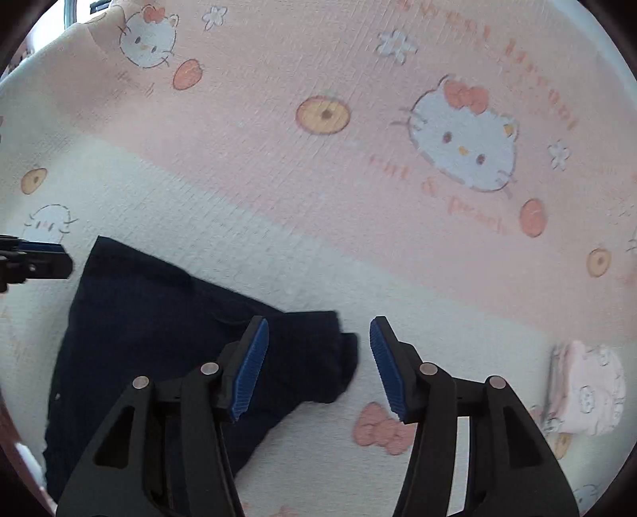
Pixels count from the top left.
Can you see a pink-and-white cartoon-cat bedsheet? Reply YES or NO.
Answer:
YES
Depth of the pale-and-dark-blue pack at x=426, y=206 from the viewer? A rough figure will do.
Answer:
I can't spot any pale-and-dark-blue pack.
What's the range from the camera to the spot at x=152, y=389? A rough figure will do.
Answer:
About 61 millimeters.
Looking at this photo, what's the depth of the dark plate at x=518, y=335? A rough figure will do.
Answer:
No dark plate in view, so I can't say.
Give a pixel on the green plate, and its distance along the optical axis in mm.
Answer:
I don't see a green plate.
